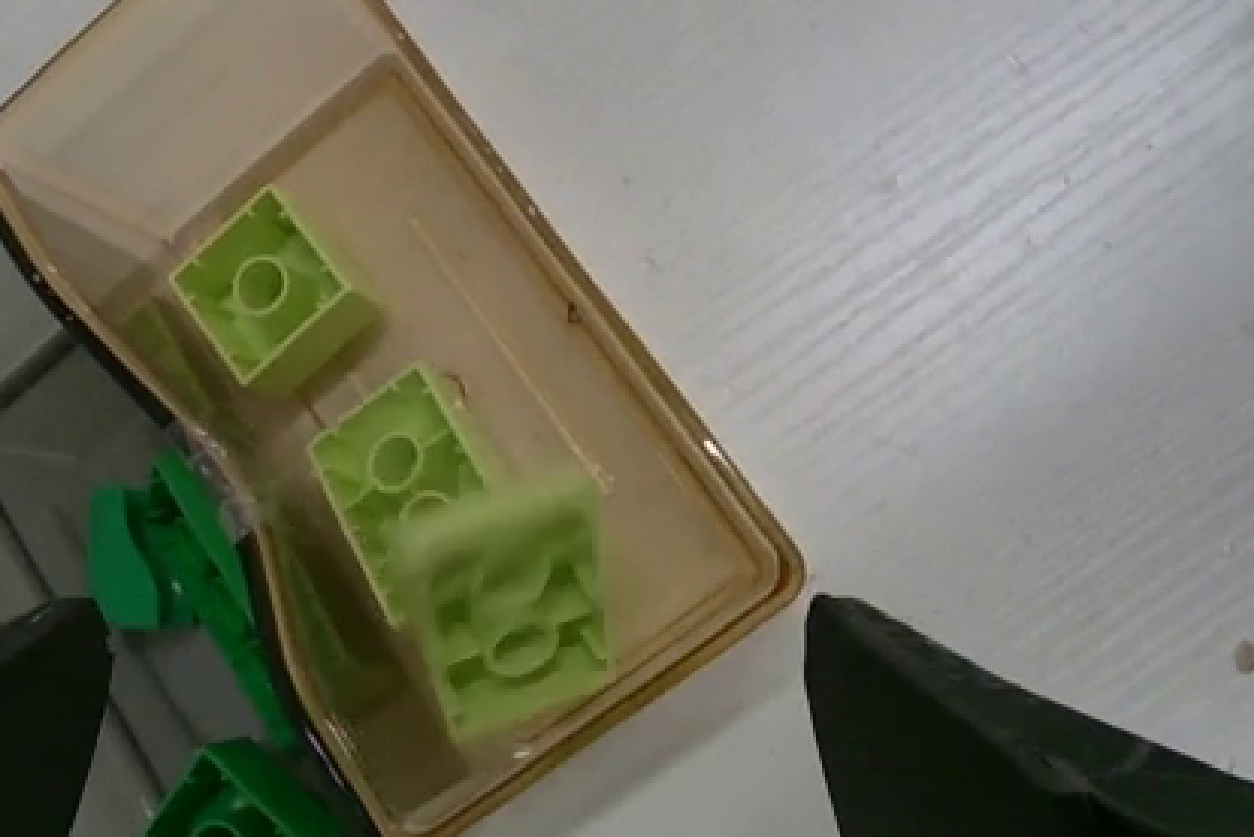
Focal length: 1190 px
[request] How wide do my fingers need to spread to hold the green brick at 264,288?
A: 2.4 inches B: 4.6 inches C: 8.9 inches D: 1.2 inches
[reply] D
